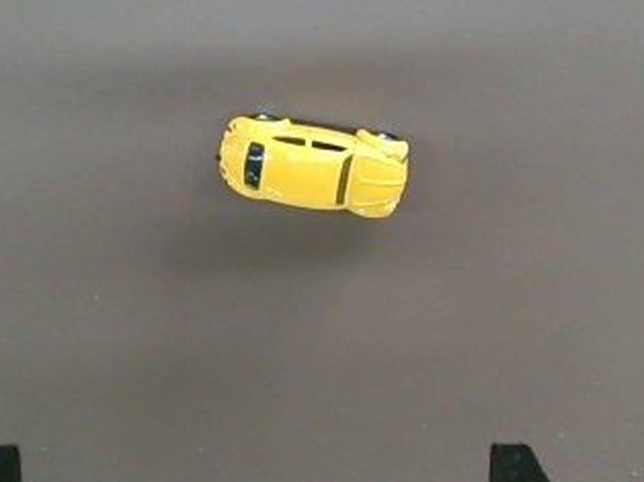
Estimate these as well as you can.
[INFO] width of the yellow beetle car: 4.5 centimetres
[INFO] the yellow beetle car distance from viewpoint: 42.7 centimetres
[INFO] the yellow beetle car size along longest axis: 10.4 centimetres
